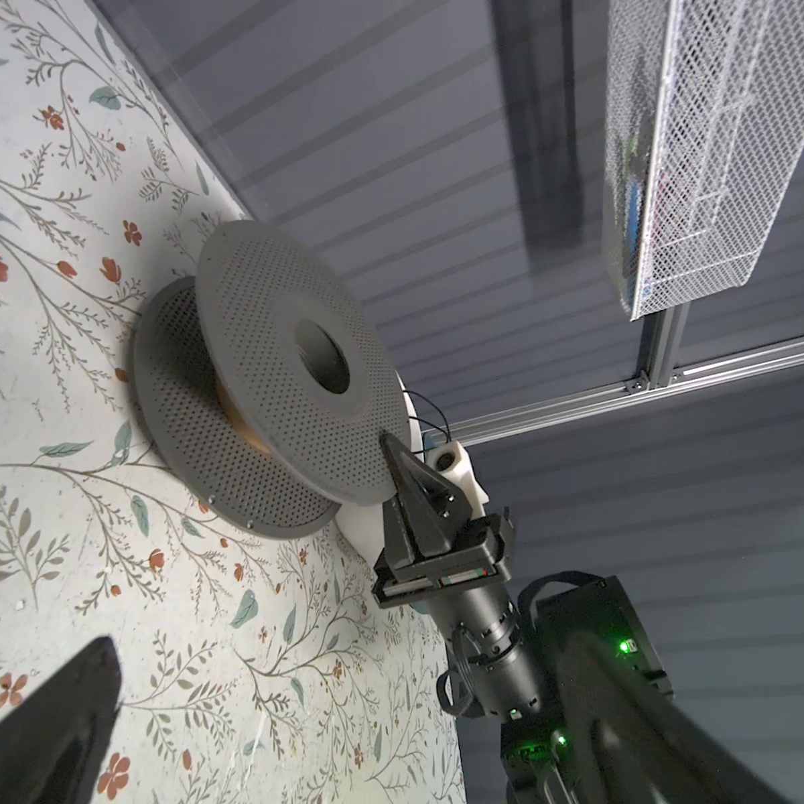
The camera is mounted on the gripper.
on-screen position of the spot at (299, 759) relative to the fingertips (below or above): below
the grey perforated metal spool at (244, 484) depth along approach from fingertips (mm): 193
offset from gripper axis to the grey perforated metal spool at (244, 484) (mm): left: 63, then down: 98
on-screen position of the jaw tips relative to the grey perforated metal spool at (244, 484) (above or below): below
